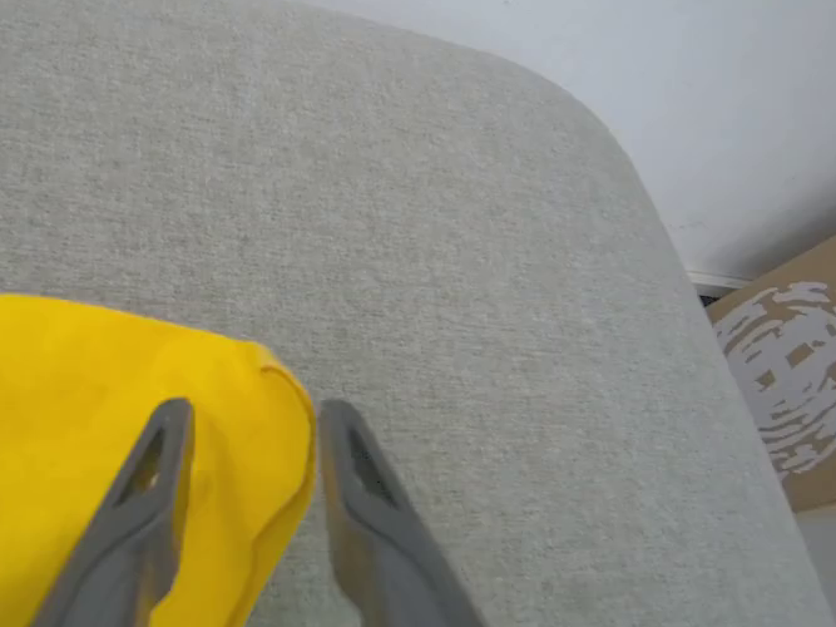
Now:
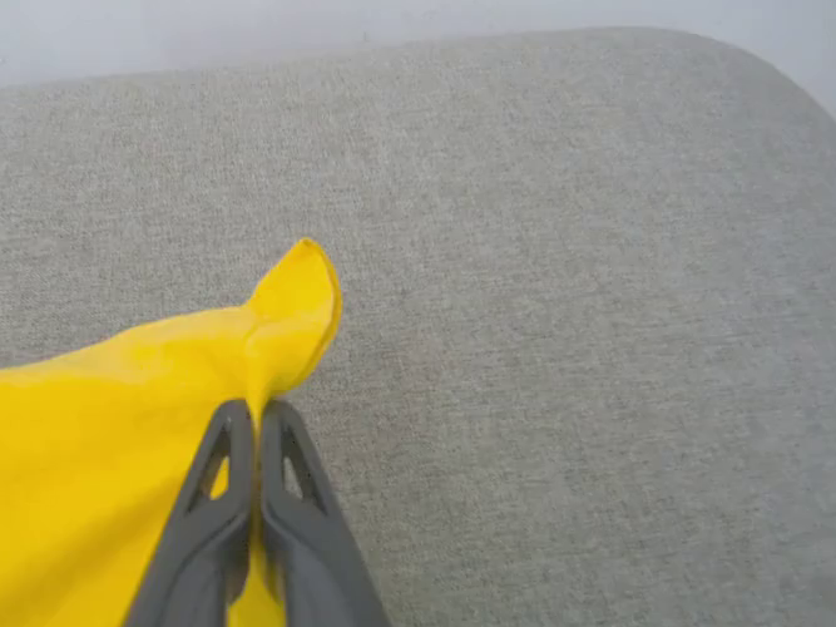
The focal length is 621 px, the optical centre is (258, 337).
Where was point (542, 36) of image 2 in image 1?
[424, 37]
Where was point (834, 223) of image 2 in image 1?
[632, 272]
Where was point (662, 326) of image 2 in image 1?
[480, 328]
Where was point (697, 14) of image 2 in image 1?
[550, 73]
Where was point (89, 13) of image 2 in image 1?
out of view
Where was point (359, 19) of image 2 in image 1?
out of view
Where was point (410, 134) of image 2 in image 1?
[283, 85]
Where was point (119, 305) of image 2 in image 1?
out of view
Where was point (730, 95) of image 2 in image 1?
[570, 140]
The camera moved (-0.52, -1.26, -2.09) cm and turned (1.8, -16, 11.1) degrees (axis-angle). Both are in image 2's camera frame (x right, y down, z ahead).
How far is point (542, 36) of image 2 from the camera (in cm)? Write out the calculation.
Same point in image 1: (424, 37)
Lens distortion: small
With the camera's turn undone = (424, 37) rotated by (-1.8, 16, -11.1) degrees = (556, -17)
Parallax in y = -17 - 36 = -53 px
Pixels from centre = -17 - 337 = -354 px
Depth = (focal length * move down - pixels from centre * move ahead) / parallax = (621 * (-1.26) - (-354) * (-2.09)) / (-53) = (-782.46 - 739.86) / (-53) = -1522.32 / (-53) = 28.7 cm
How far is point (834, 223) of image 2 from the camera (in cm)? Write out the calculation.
Same point in image 1: (632, 272)
Lens distortion: too large to triangulate
Depth ~ 22.2 cm
